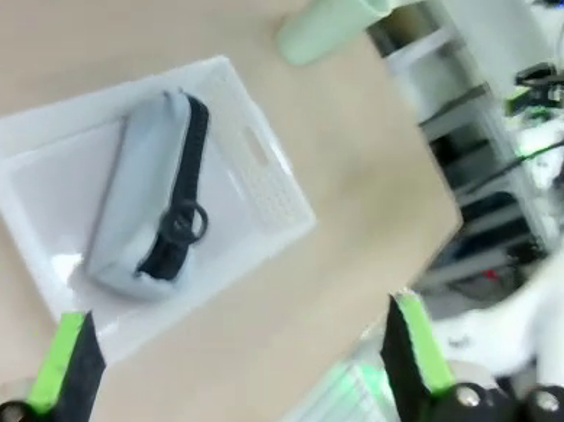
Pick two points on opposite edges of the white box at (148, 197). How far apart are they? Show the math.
Actual size ~ 21.1 cm
Opposite edges: (96, 92), (201, 302)
Apparent size = sqrt((201 - 96)**2 + (302 - 92)**2) = 235 px
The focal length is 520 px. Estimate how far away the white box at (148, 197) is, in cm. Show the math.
Depth = focal length * actual size / apparent size = 520 * 21.1 / 235 = 46.7 cm
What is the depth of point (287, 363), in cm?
57.0
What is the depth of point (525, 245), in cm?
177.1
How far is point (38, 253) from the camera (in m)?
0.387
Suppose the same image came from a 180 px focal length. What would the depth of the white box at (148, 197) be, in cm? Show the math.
Depth = focal length * actual size / apparent size = 180 * 21.1 / 235 = 16.2 cm
